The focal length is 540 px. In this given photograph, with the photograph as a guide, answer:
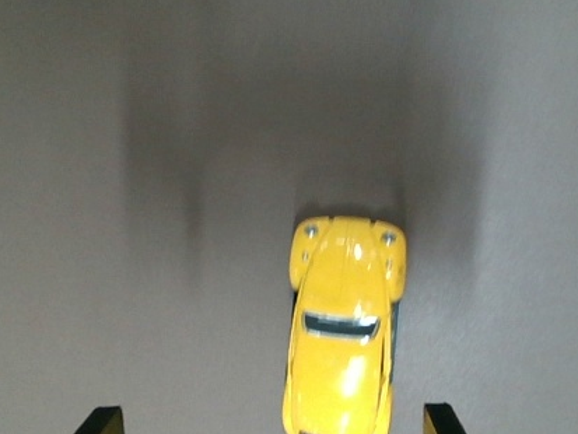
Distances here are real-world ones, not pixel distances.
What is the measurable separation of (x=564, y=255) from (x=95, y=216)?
20.3cm

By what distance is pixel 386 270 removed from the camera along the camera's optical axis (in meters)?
0.20

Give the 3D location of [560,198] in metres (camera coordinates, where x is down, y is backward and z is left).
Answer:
(-0.008, -0.213, -0.109)

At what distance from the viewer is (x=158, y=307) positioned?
9.81 inches

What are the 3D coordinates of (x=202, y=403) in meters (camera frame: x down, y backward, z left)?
(0.087, -0.253, 0.040)

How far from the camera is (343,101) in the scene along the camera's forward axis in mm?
221

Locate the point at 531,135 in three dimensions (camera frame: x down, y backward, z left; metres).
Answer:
(-0.033, -0.211, -0.096)

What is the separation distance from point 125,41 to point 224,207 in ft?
0.27

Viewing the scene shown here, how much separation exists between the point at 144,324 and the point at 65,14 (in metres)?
0.14

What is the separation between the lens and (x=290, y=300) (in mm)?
238

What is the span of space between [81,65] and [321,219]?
0.13m

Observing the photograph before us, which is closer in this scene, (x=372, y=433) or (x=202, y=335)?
(x=372, y=433)

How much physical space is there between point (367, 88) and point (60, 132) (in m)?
0.14

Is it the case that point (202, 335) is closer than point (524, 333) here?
No

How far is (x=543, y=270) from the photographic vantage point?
0.715 ft

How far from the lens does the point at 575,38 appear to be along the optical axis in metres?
0.20

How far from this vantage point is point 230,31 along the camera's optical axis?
225mm

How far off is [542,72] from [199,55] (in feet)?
0.46

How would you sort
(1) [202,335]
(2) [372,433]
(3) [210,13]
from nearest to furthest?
(2) [372,433] < (3) [210,13] < (1) [202,335]

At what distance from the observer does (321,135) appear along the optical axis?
225mm

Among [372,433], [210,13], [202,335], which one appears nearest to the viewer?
[372,433]

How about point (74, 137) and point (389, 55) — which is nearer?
point (389, 55)

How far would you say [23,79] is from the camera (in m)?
0.24
